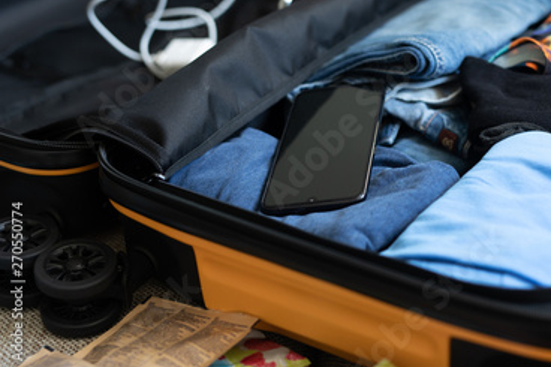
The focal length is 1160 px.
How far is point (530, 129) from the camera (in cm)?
91.0
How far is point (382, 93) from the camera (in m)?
0.97
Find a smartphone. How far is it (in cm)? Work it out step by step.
Position in the image: (324, 150)
Endpoints: (283, 214), (366, 87)
Apparent size = sqrt((366 - 283)**2 + (214 - 87)**2) = 152 px
Real size ~ 12.1 cm
Depth = focal length * real size / apparent size = 1160 * 12.1 / 152 = 92.3 cm
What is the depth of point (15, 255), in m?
0.91
